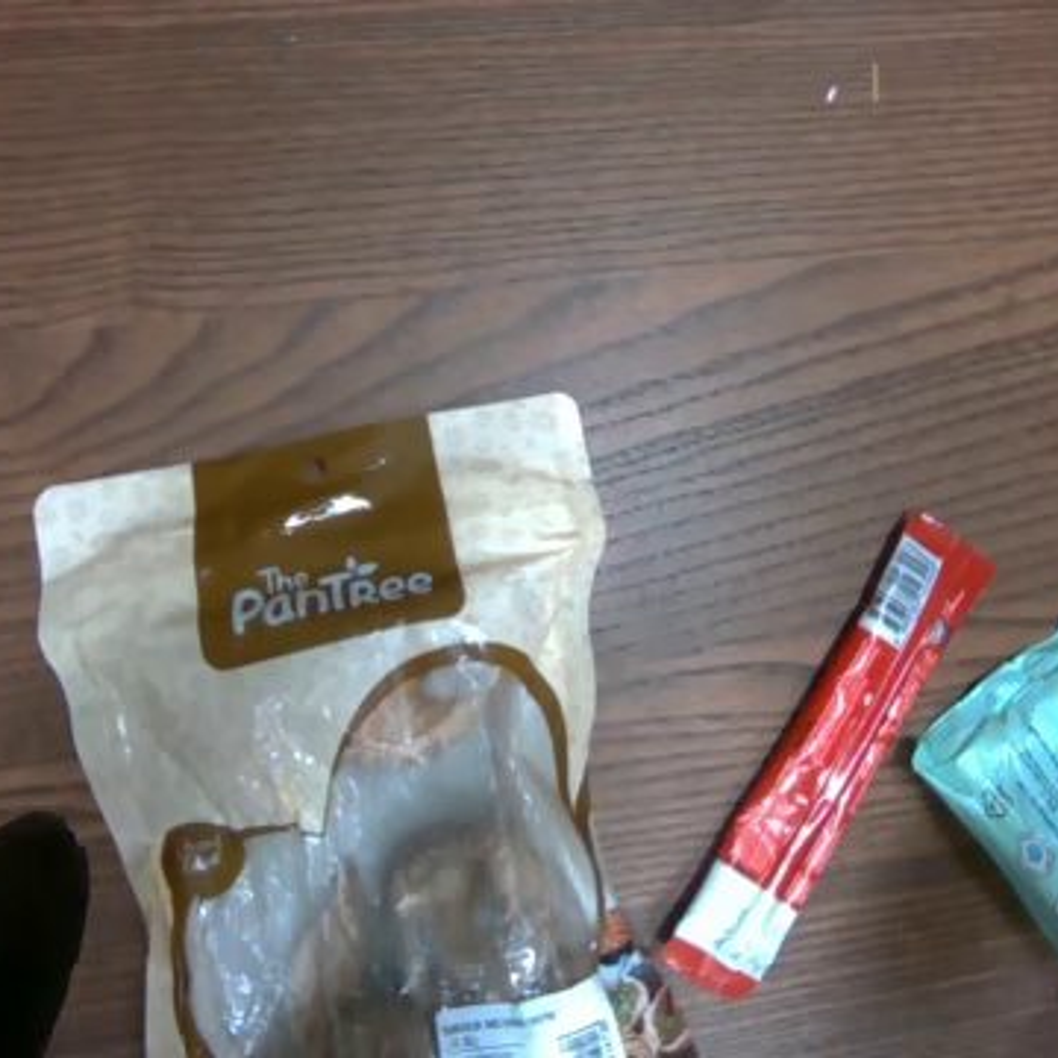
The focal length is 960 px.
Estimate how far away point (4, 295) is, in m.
0.273
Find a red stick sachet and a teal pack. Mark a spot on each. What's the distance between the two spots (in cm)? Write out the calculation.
Red stick sachet: at (797, 806), depth ~ 28.7 cm
Teal pack: at (1047, 759), depth ~ 28.9 cm
Offset in the image plane ~ 7.8 cm
Depth offset = 28.9 - 28.7 = 0.2 cm
Distance = sqrt(offset in the image plane**2 + depth offset**2) = sqrt(7.8**2 + 0.2**2) = 7.8 cm
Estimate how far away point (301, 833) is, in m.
0.257
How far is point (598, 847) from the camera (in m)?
0.285
